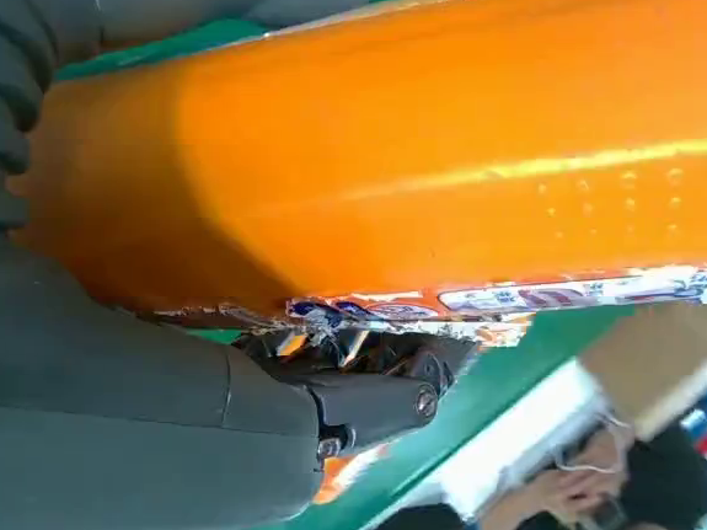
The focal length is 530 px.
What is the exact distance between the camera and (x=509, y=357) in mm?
626

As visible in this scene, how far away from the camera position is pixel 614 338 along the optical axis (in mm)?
748

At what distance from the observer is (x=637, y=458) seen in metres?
1.329

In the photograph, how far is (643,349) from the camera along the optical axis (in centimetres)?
72.4

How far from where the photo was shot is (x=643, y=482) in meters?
1.301

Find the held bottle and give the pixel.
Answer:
[507, 146]

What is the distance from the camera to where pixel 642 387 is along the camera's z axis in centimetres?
70.6
